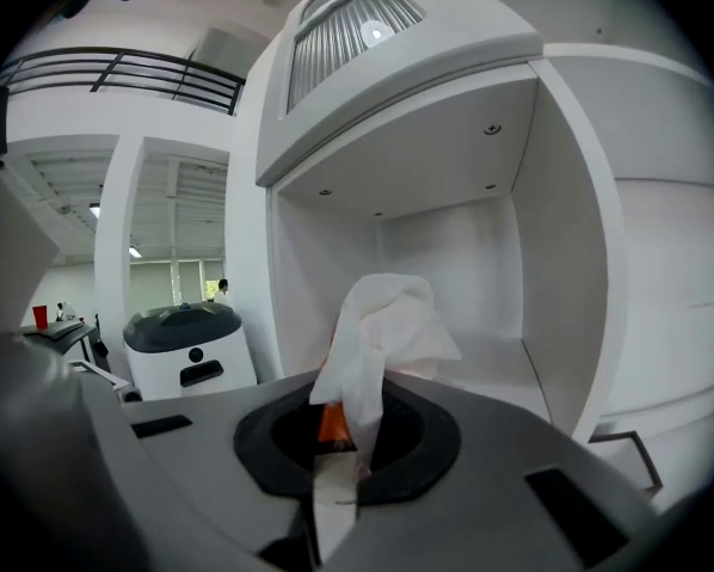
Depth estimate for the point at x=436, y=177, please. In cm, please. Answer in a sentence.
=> The point at x=436, y=177 is at a depth of 18.4 centimeters.
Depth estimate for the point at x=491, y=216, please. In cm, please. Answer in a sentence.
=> The point at x=491, y=216 is at a depth of 24.8 centimeters.
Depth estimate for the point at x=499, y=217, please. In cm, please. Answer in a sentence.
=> The point at x=499, y=217 is at a depth of 24.0 centimeters.
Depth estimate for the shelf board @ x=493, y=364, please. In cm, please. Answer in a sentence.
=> The shelf board @ x=493, y=364 is at a depth of 26.7 centimeters.
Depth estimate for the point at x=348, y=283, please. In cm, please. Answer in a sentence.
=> The point at x=348, y=283 is at a depth of 28.4 centimeters.
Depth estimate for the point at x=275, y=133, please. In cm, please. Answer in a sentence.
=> The point at x=275, y=133 is at a depth of 15.9 centimeters.
